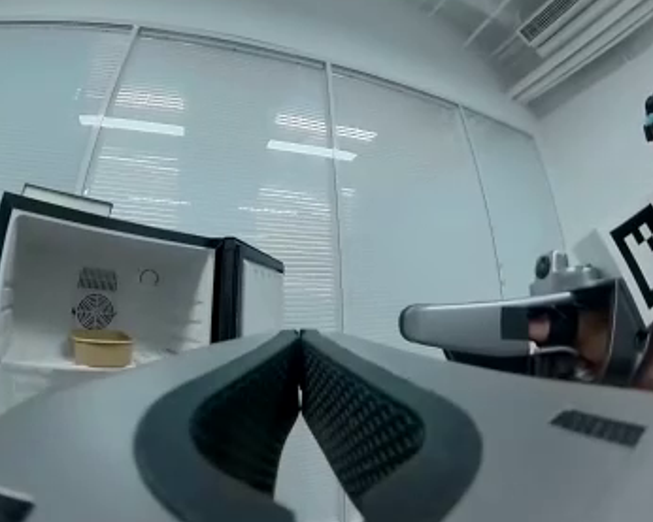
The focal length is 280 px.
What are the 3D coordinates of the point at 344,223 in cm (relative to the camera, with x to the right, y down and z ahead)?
(8.3, -16.9, 129.1)

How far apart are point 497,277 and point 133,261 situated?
1888mm

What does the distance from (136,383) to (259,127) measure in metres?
1.309

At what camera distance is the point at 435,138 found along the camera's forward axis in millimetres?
1645

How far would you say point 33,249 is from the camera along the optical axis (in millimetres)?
431

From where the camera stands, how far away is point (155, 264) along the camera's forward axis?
66.0cm

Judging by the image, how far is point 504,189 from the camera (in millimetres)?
1889

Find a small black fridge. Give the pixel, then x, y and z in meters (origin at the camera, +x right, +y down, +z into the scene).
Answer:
(219, 293), at (-0.215, 0.071, 0.564)

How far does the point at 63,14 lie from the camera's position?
740mm

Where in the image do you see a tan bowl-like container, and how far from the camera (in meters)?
[102, 349], 0.419 meters

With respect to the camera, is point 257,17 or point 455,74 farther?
point 455,74

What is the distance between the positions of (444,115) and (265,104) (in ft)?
4.128

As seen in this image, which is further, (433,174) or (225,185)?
(433,174)

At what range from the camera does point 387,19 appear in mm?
1658

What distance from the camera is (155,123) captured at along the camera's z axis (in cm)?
98.3

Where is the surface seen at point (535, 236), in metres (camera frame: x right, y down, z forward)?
(1.610, -0.123, 1.990)

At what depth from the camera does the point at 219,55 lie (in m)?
1.124

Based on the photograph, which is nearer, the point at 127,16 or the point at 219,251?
the point at 219,251

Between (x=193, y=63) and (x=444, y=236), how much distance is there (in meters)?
1.612
